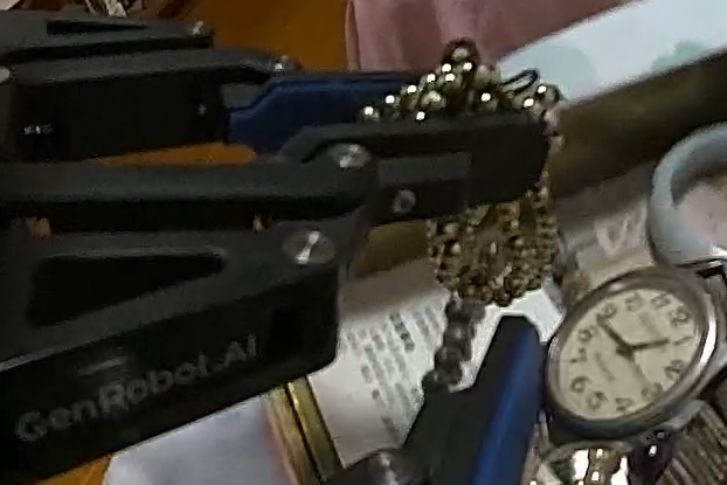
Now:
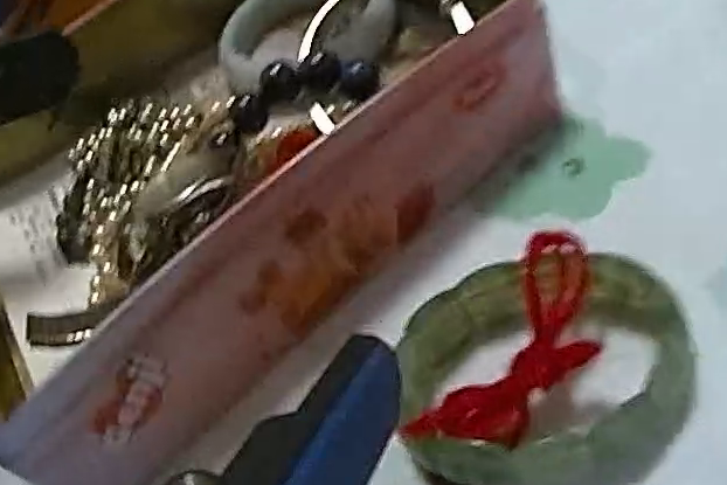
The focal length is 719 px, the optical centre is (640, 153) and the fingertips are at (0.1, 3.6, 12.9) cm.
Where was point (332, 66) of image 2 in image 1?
out of view
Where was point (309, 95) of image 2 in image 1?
out of view
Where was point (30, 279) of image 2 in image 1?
[383, 434]
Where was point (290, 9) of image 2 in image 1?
[719, 164]
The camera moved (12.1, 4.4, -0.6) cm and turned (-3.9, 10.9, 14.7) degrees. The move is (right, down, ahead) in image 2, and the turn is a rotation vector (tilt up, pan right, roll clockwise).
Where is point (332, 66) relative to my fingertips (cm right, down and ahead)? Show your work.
Match in image 1: out of view, so can't triangulate
Depth by eye ≈ 20.1 cm
Right of the camera ≈ -9.3 cm
Down from the camera ≈ -2.6 cm
Offset = (right, down, depth) - fingertips = (-9.3, -2.6, 20.1) - (0.1, 3.6, 12.9) = (-9.4, -6.2, 7.2) cm
Between the fingers? no
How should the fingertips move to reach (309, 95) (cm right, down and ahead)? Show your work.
Match in image 1: out of view, so can't triangulate
Depth by eye ≈ 20.2 cm
Right of the camera ≈ -10.1 cm
Down from the camera ≈ -1.8 cm
Offset = (right, down, depth) - fingertips = (-10.1, -1.8, 20.2) - (0.1, 3.6, 12.9) = (-10.2, -5.4, 7.3) cm
Between the fingers? no
